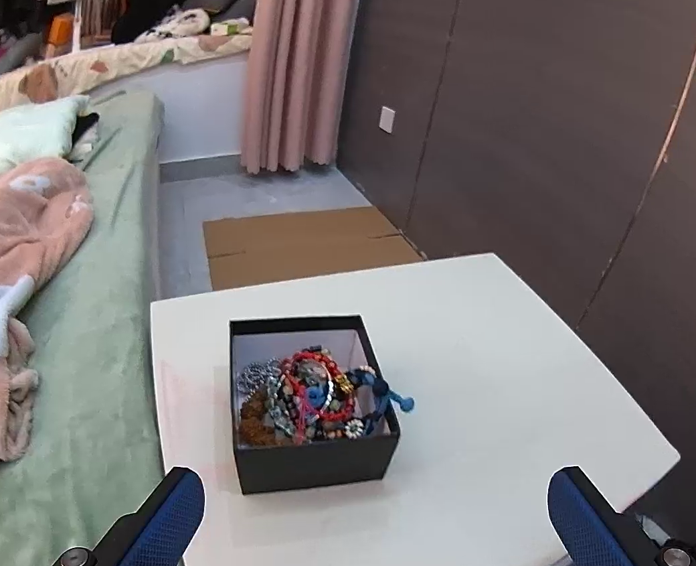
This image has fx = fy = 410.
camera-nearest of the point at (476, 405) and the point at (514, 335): the point at (476, 405)
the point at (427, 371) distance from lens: 371 millimetres
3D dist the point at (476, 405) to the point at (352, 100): 1679 millimetres
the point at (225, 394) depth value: 321 millimetres
